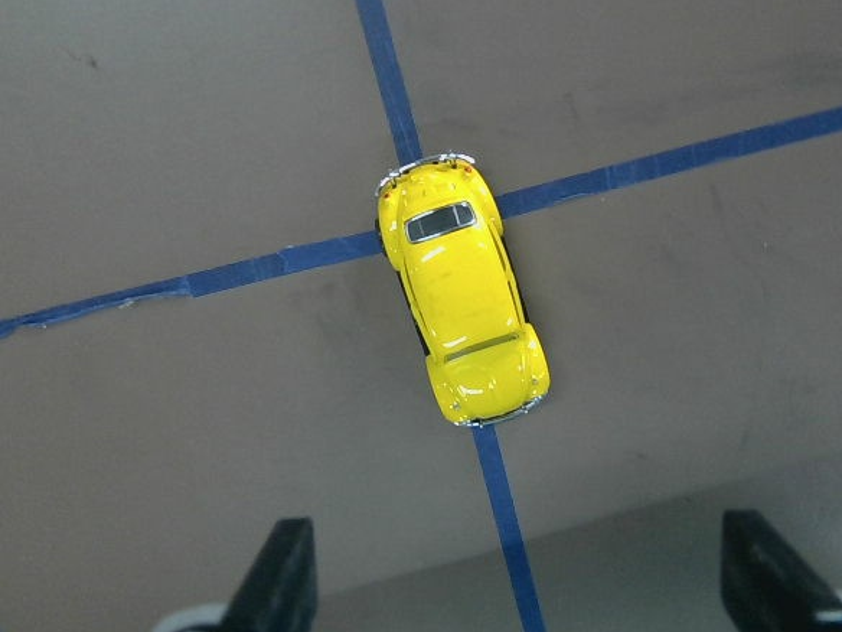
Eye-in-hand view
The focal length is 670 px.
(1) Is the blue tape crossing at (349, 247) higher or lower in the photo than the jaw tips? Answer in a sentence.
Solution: The blue tape crossing at (349, 247) is higher in the photo.
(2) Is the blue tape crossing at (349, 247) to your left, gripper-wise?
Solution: yes
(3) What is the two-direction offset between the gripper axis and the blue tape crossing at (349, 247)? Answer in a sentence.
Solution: The in-plane displacement from the gripper axis to the blue tape crossing at (349, 247) amounts to 0.060 m to the left and 0.061 m up.
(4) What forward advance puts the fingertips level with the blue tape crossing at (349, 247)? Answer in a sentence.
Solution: The axial distance from the jaws to the blue tape crossing at (349, 247) is 0.126 m.
